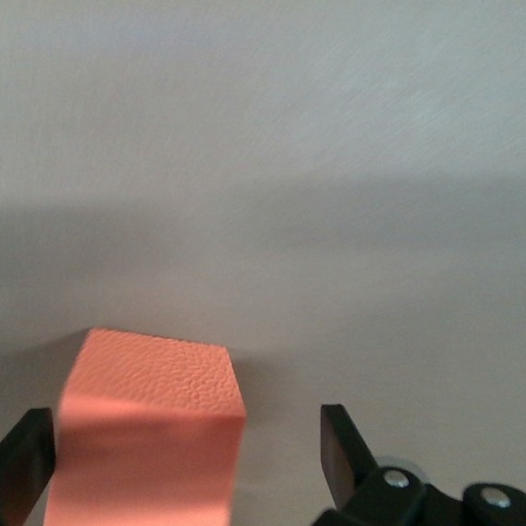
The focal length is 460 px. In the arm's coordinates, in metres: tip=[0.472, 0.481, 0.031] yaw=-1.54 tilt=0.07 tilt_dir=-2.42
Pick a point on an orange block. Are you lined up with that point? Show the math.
Orange block: at (154, 425)
Where the gripper would land: (189, 411)
Error right in the image: about -0.012 m
Error up in the image: about 0.003 m
Image right, in the arm's axes = (cos(yaw), sin(yaw)) = (cos(-1.54), sin(-1.54)) = (0.031, -1.000)
Image up, in the arm's axes = (-sin(yaw), cos(yaw)) = (1.000, 0.031)
Move = error right * image right + error up * image up = -0.012 * (0.031, -1.000) + 0.003 * (1.000, 0.031) = (0.003, 0.012) m
New position = tip + move = (0.472, 0.481) + (0.003, 0.012) = (0.475, 0.493) m
Length of the move = sqrt(0.003^2 + 0.012^2) = 0.012 m
Lined up (within 0.02 m)? 0.012 < 0.02, so yes
